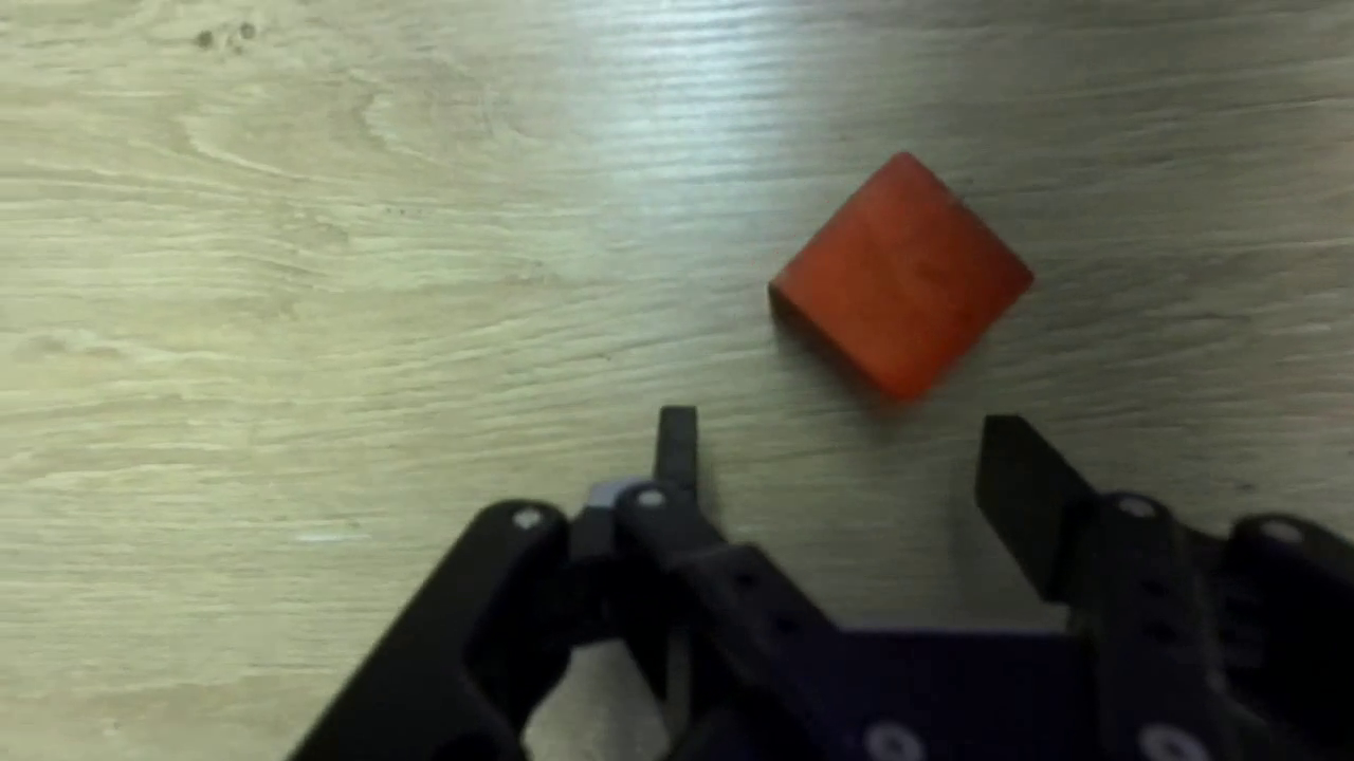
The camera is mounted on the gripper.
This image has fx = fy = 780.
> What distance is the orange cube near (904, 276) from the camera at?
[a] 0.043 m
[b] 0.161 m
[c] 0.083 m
b
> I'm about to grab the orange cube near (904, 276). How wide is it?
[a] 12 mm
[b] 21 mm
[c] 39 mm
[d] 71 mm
c
